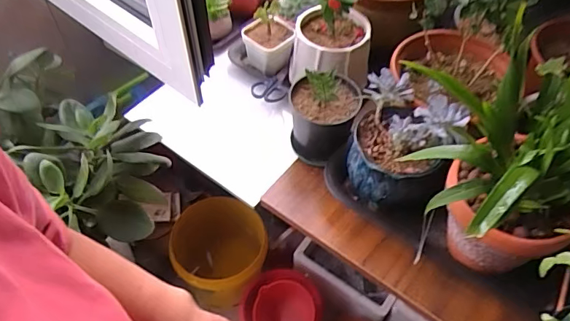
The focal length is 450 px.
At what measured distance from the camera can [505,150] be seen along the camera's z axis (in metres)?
0.494

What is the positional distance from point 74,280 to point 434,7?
1.724ft

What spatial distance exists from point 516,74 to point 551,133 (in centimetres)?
7.0

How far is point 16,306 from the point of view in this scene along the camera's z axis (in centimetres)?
23.9

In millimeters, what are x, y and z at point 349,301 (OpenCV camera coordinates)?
(174, 381, 1218)

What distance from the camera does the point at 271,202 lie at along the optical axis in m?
0.684

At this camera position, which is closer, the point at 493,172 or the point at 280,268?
the point at 493,172

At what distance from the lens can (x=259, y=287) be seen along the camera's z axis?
1.198m

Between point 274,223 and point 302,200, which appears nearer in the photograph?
point 302,200

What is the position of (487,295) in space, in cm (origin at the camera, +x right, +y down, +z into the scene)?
(27.2, 18.0, 60.3)

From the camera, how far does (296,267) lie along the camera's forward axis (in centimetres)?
127.1

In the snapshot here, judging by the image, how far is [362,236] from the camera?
25.85 inches

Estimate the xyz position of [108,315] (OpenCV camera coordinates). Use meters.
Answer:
(-0.118, 0.104, 0.303)

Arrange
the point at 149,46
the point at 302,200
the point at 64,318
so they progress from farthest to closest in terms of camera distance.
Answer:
the point at 302,200
the point at 149,46
the point at 64,318

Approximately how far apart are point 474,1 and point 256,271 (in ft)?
2.891

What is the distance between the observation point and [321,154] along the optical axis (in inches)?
28.27

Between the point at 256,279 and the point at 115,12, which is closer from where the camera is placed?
the point at 115,12

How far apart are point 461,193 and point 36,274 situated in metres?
0.396

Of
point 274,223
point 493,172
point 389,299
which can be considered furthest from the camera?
point 274,223

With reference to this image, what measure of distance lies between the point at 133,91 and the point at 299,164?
492mm

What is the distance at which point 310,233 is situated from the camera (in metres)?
0.663

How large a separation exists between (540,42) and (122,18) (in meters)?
0.654

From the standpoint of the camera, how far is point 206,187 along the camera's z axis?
1.258 m
